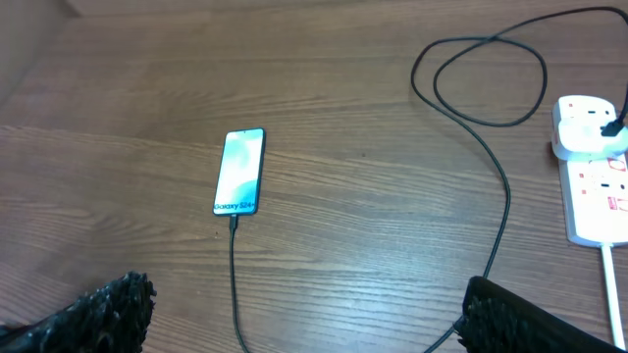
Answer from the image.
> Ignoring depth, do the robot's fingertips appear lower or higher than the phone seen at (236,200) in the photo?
lower
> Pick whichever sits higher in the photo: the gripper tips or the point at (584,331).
the gripper tips
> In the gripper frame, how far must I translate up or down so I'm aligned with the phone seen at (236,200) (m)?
down: 0.179
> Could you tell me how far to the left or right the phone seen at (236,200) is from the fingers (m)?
left: 0.122
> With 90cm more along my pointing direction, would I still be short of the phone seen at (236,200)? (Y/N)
N
